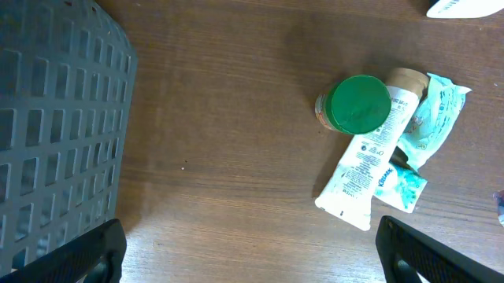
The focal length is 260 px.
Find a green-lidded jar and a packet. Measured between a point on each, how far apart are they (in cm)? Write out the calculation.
Green-lidded jar: pixel (352, 108), depth ≈ 27.8 cm
Packet: pixel (429, 126), depth ≈ 31.9 cm
Offset in the image plane ≈ 11.5 cm
Depth offset = 31.9 − 27.8 = 4.1 cm
Total distance = √(offset in the image plane² + depth offset²) = √(11.5² + 4.1²) = 12.2 cm
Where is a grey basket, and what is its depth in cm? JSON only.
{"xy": [68, 60], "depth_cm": 20.4}
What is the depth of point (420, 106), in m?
0.323
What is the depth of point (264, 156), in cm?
37.0
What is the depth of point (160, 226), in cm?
38.4
